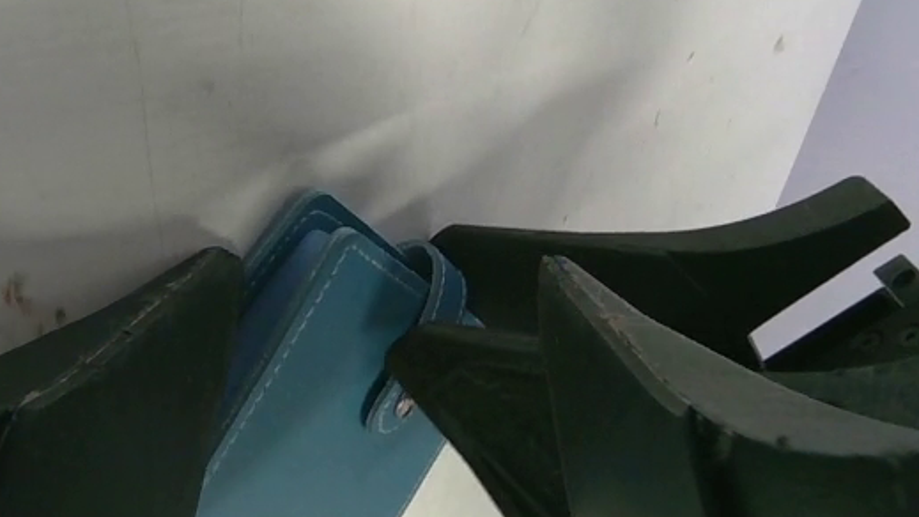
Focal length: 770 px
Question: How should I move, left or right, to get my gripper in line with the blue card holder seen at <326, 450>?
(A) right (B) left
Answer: B

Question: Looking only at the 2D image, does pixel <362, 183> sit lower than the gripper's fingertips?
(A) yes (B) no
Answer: B

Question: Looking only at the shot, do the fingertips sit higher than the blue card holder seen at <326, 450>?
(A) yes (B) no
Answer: A

